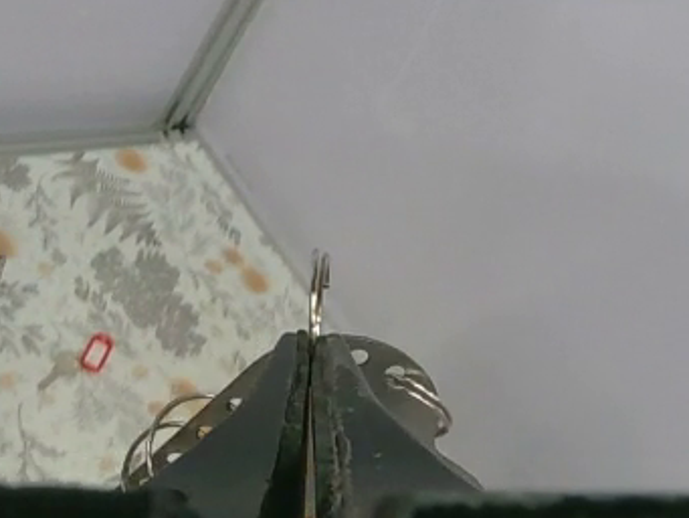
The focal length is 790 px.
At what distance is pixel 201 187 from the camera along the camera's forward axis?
1.012 m

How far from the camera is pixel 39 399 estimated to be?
0.695 metres

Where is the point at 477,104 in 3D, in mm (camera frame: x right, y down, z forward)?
(139, -162, 829)

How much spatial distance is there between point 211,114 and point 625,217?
1.889 feet

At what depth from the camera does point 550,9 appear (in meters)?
0.762

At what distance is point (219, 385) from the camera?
0.820 m

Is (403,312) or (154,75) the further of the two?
(154,75)

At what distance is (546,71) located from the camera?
777mm

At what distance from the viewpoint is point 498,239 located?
84.5 cm

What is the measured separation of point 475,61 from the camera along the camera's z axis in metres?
0.821

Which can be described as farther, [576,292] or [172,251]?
[172,251]

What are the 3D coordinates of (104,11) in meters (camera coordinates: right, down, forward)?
(-0.268, -0.276, 0.863)

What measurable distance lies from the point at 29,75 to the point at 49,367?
13.93 inches

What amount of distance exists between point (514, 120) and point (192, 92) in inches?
18.34

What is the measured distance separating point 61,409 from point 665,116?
602 millimetres

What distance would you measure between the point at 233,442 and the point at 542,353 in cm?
78.4

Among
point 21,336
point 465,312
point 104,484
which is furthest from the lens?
point 465,312

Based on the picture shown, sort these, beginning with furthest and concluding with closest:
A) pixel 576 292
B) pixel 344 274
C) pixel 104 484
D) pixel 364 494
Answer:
pixel 344 274
pixel 576 292
pixel 104 484
pixel 364 494

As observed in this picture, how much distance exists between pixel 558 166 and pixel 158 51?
0.513 meters

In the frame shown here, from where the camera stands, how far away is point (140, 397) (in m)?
0.757

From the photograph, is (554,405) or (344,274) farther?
(344,274)

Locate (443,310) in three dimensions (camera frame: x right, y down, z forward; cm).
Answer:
(11.1, 5.8, 90.5)

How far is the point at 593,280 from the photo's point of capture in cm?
78.9
